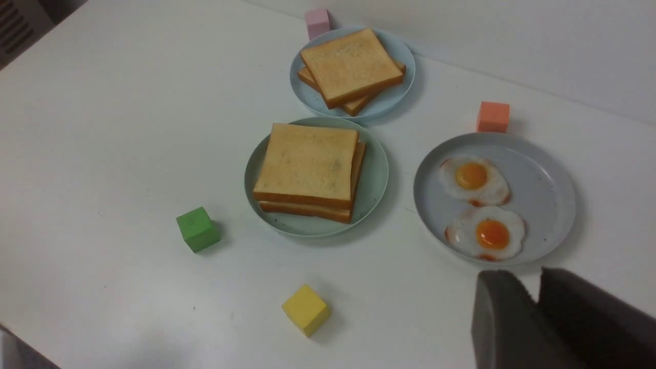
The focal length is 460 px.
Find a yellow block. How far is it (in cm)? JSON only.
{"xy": [306, 309], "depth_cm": 48.5}
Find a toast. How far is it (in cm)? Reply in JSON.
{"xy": [354, 70], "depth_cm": 66.8}
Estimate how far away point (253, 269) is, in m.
0.55
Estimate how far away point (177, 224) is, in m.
0.56
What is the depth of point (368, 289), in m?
0.53
